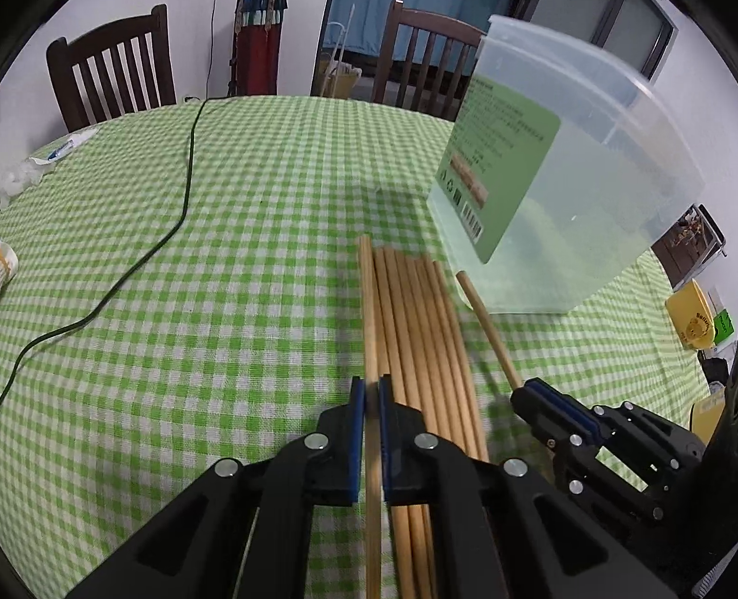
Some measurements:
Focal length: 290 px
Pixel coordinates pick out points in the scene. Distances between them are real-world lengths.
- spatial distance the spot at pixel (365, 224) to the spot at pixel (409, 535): 0.202 metres.
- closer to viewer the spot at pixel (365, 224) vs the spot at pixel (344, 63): The spot at pixel (365, 224).
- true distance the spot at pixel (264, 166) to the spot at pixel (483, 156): 0.186 metres.
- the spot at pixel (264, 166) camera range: 0.235 metres.
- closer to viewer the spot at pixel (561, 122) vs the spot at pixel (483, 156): The spot at pixel (561, 122).
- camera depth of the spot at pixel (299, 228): 0.200 metres.
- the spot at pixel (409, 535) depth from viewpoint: 0.103 metres.
